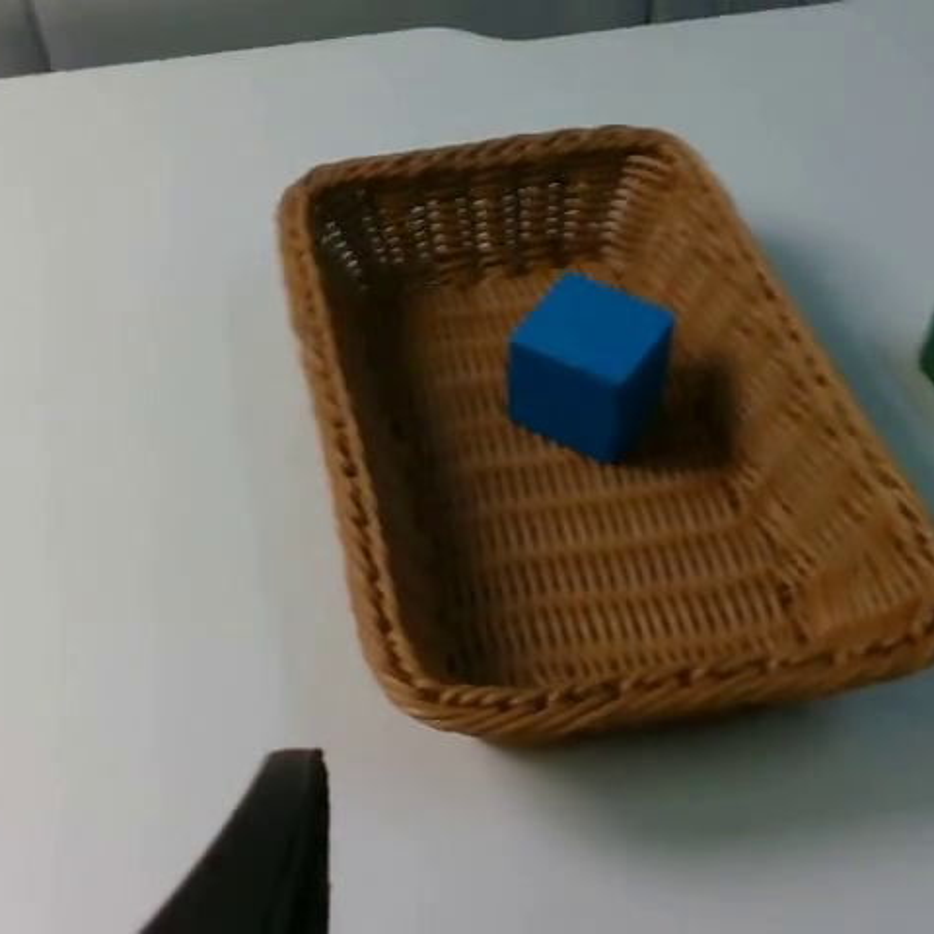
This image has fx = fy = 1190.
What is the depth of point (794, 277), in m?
0.60
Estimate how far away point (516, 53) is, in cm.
74.2
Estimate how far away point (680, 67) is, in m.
0.72
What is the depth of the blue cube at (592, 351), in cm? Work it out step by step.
Physical span ~ 6.8 cm
Opposite edges: (554, 441), (619, 291)
Apparent span = sqrt((619 - 554)**2 + (441 - 291)**2) = 163 px
Depth = focal length * physical span / apparent span = 1190 * 6.8 / 163 = 49.6 cm
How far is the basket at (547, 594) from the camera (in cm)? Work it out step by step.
Physical span ~ 19.7 cm
Opposite edges: (330, 482), (835, 375)
Apparent span = sqrt((835 - 330)**2 + (482 - 375)**2) = 516 px
Depth = focal length * physical span / apparent span = 1190 * 19.7 / 516 = 45.4 cm
